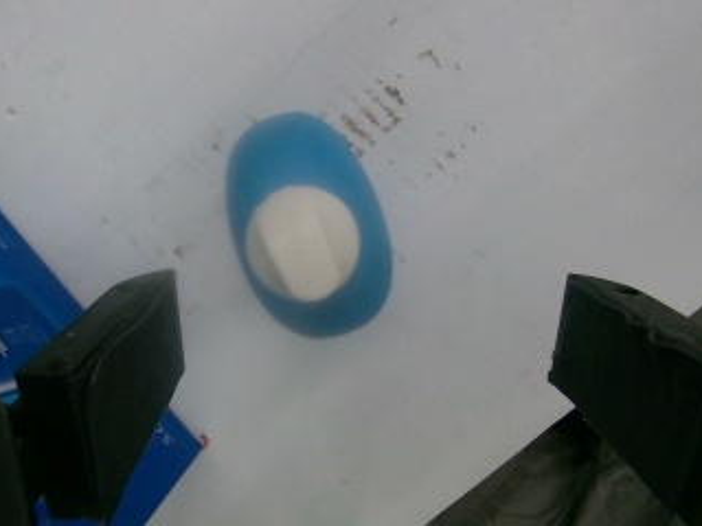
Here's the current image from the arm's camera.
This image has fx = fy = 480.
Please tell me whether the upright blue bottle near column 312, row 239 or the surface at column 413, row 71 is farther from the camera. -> The surface at column 413, row 71.
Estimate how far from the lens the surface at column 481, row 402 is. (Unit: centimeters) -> 33cm.
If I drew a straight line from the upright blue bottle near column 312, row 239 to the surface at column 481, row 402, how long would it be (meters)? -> 0.25m.
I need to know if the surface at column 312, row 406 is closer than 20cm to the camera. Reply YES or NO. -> NO.
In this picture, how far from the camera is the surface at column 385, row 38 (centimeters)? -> 32cm.
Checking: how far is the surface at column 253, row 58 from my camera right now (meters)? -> 0.32m.
